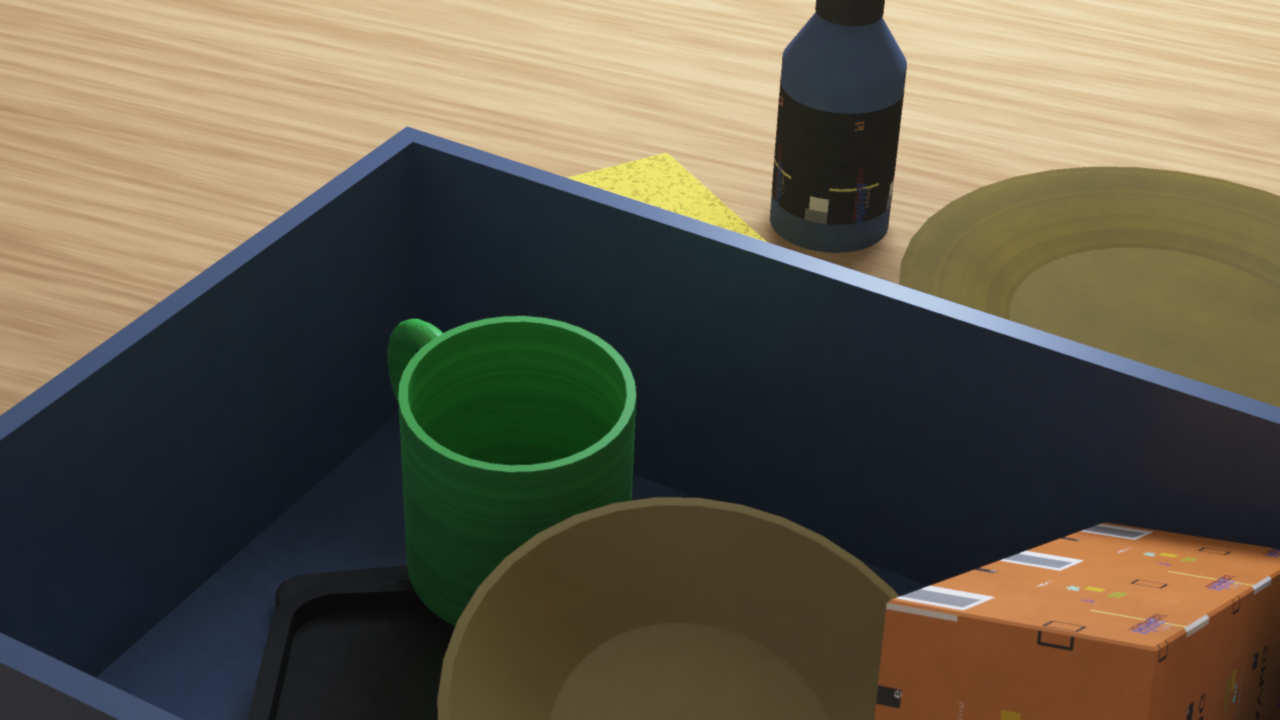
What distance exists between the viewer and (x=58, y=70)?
43.38 inches

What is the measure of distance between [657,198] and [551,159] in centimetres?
11.8

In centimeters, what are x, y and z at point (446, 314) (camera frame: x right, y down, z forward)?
(-7.6, -1.8, 84.9)

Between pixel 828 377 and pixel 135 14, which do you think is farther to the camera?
pixel 135 14

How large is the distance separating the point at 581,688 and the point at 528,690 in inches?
0.69

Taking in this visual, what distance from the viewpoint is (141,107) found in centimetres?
107.3

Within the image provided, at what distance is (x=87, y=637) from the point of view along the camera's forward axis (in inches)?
28.60

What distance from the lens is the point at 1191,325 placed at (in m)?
0.936

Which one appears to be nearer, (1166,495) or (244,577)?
(1166,495)

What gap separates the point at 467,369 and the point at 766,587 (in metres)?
0.142

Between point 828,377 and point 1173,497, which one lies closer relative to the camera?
point 1173,497

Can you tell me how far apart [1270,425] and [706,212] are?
0.313 metres

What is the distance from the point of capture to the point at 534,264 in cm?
81.1

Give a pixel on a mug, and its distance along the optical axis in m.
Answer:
[503,419], 0.762 m

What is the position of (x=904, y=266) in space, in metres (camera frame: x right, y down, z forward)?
(0.115, -0.041, 0.941)

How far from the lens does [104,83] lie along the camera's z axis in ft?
3.583

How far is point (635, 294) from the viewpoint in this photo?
793 millimetres

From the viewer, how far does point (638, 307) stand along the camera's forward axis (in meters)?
0.796
